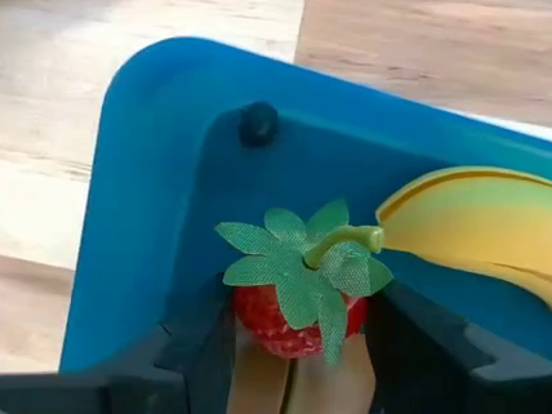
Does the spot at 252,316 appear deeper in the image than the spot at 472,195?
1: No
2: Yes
1: No
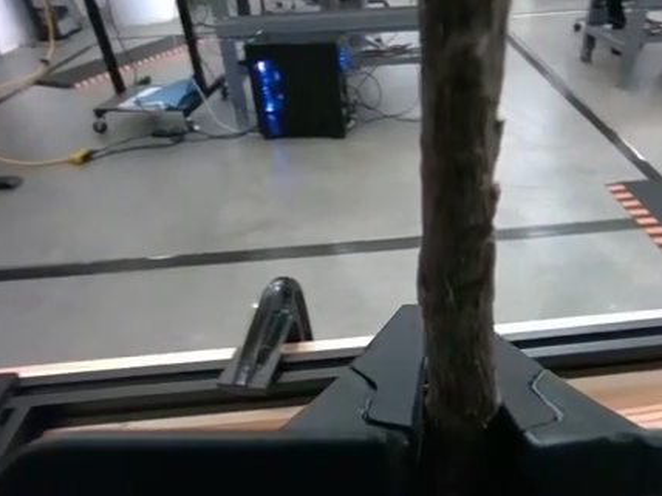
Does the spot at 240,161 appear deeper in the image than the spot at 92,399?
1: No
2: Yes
2: Yes
